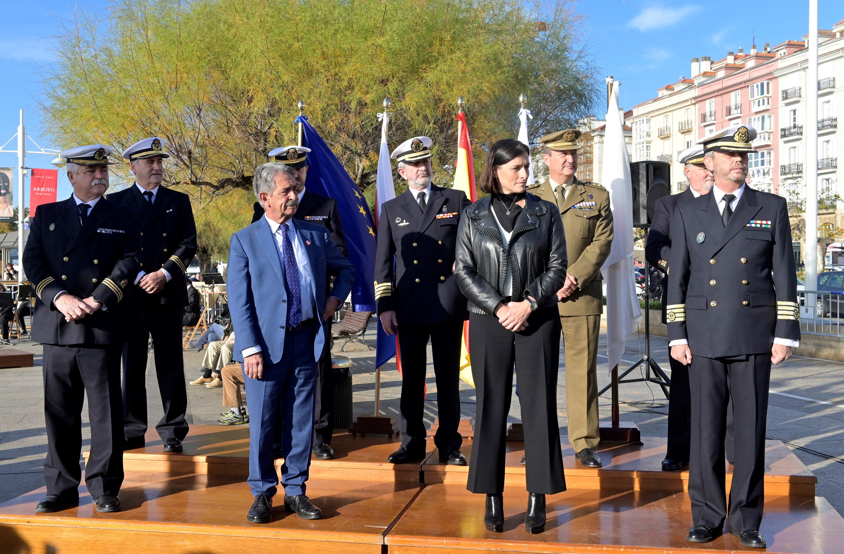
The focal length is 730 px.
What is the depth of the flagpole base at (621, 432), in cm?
564.5
